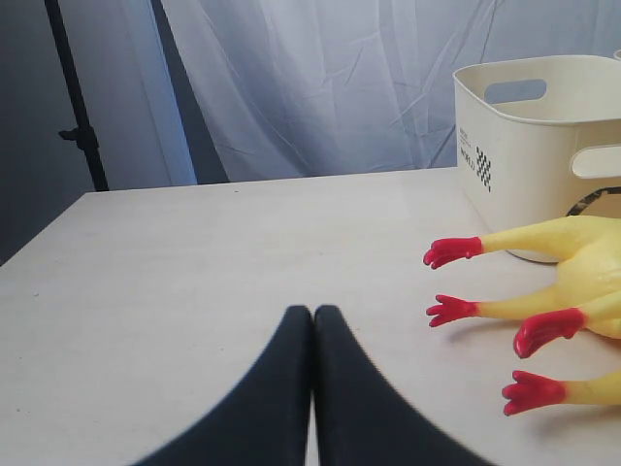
Prompt: The point at [64, 406] or the point at [328, 290], which one's closer?
Response: point at [64, 406]

Prompt: Report the depth value at the point at [386, 178]. Answer in centimeters. No need to be exact. Digits only.
Response: 67

Prompt: The point at [127, 367] and the point at [536, 332]: which of them is farther from the lens?
Response: point at [127, 367]

Prompt: How far away from the viewer does the point at [510, 395] sit? Answer in centimeters. No need to be exact. Digits only.
Response: 28

Prompt: Is the point at [590, 94] less than 20 cm from the camera? Write 1 for yes and 0 for no.
Response: 0

Prompt: What distance is there between the point at [510, 395] and the point at [386, 178]? Answer in centimeters. No need to be exact. Digits only.
Response: 42

